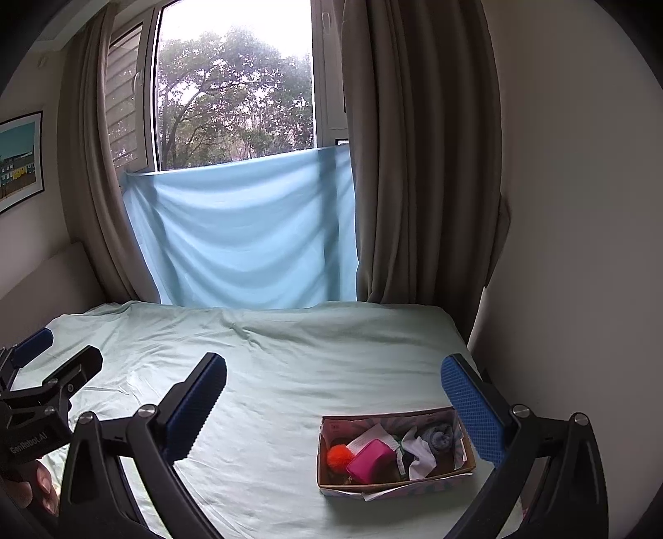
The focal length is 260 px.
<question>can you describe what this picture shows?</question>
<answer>it's a bedroom seen from between black gripper jaws with blue pads, with an open box of colorful soft-looking items sitting on a pale green bed by a window.</answer>
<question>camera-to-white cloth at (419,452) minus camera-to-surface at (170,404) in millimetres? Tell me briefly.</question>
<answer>Estimated 343 millimeters.</answer>
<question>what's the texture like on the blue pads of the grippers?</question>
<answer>they're covered in a fine grid of little bumps or dots.</answer>
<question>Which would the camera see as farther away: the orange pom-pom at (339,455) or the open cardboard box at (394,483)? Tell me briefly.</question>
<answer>The orange pom-pom is further away.</answer>
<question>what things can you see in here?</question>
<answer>there's a bed, a window with curtains, a light blue cloth, a framed picture, an open box of small items, and black gripper parts.</answer>
